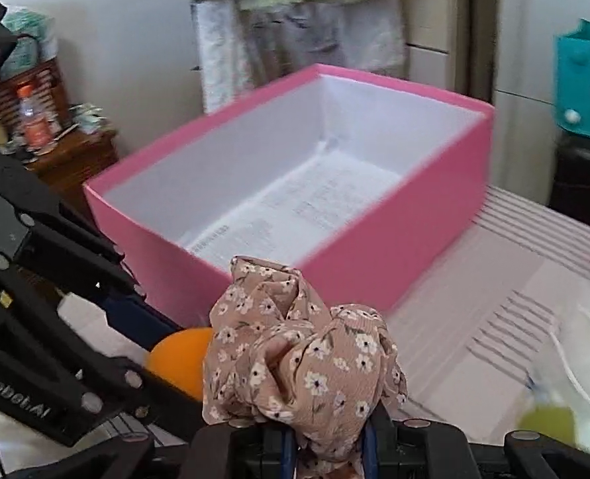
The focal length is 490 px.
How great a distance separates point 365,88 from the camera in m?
0.482

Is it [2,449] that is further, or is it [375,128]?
[2,449]

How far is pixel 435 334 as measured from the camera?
34.9 cm

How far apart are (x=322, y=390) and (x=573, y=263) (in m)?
0.372

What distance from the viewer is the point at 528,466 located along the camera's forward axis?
7.0 centimetres

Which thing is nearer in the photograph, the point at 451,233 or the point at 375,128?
the point at 451,233

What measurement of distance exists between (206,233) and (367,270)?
0.672 feet

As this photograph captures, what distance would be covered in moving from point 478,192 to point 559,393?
8.76 inches

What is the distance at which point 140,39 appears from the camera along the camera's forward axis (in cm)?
144.6

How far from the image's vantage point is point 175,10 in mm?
1474

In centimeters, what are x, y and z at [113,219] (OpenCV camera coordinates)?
(-13.0, -1.6, 33.8)

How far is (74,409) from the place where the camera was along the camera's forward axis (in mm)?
130

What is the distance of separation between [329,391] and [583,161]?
2.942 ft

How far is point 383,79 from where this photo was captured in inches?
18.25

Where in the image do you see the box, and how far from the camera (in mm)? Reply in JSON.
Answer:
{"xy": [387, 238], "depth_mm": 317}

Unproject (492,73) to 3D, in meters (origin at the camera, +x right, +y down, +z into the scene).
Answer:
(0.487, -0.432, 1.129)

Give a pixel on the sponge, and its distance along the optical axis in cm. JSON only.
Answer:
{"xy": [177, 352], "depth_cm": 19.3}

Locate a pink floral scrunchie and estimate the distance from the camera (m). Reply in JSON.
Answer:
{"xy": [300, 355], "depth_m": 0.108}

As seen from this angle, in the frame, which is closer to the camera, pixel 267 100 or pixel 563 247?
pixel 563 247

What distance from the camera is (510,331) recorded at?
34.0 cm
